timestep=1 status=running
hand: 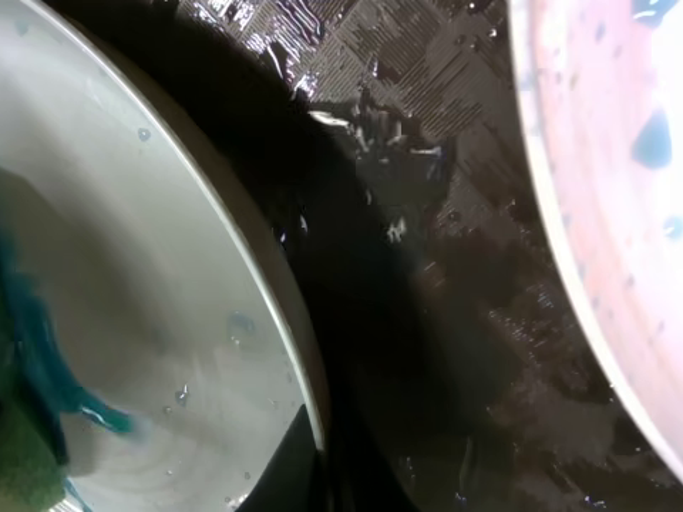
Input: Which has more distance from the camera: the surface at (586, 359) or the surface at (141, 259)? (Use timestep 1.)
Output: the surface at (141, 259)
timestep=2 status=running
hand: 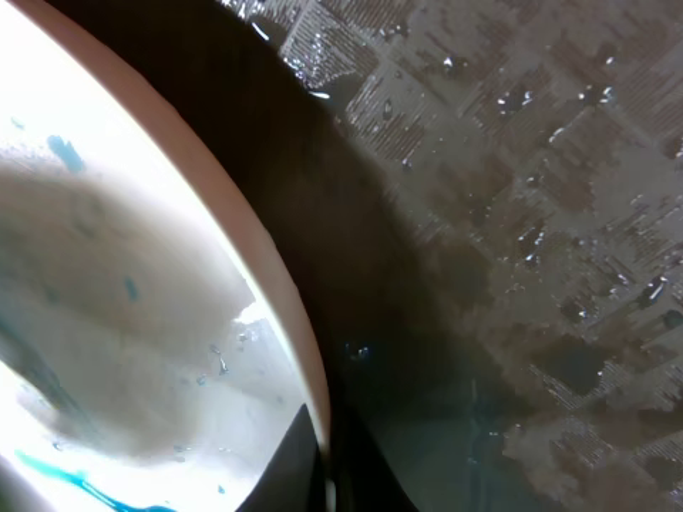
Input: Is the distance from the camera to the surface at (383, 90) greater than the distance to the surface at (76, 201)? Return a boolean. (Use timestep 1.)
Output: false
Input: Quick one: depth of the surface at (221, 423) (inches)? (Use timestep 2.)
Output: around 4.2 inches
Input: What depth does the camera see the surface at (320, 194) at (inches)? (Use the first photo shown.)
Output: around 3.2 inches
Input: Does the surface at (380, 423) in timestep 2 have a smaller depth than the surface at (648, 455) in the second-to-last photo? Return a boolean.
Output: false
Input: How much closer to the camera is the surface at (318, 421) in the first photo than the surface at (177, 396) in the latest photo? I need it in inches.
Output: 1.1 inches
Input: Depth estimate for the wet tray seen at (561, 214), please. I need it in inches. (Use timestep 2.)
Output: around 2.6 inches
